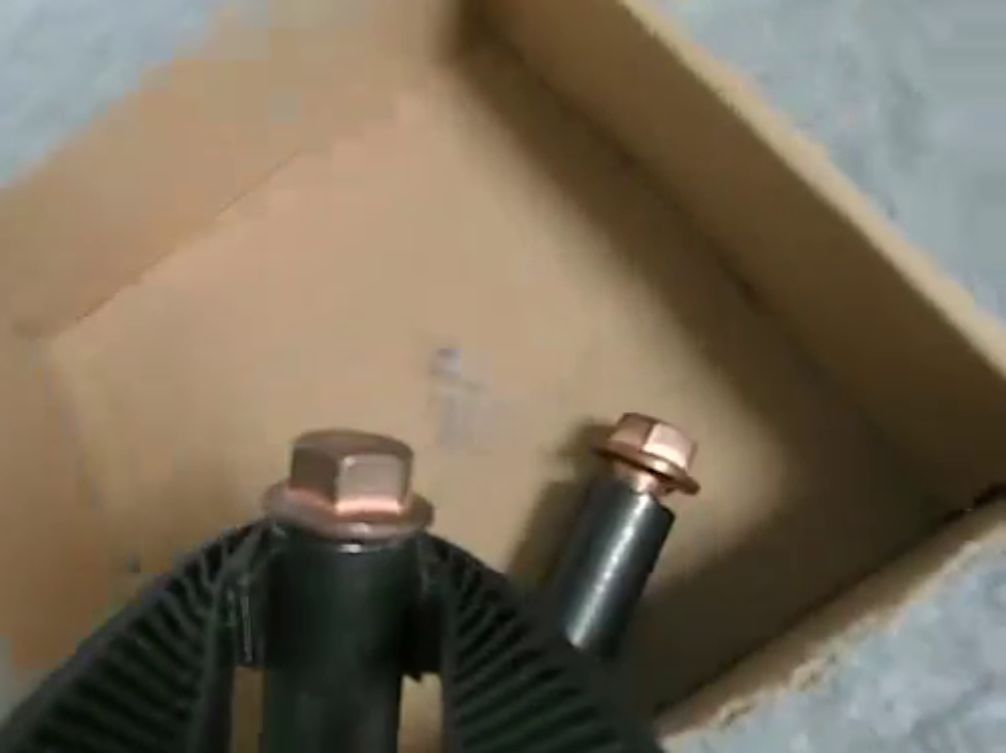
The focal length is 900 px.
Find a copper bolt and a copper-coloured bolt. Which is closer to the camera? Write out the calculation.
Copper bolt: at (648, 451), depth ≈ 16.3 cm
Copper-coloured bolt: at (345, 491), depth ≈ 11.3 cm
Comparison: 11.3 < 16.3
Closer: copper-coloured bolt
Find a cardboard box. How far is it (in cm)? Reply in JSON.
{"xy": [447, 205], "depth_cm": 21.7}
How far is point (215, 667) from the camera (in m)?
0.097
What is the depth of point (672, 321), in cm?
19.1
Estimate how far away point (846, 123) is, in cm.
19.4
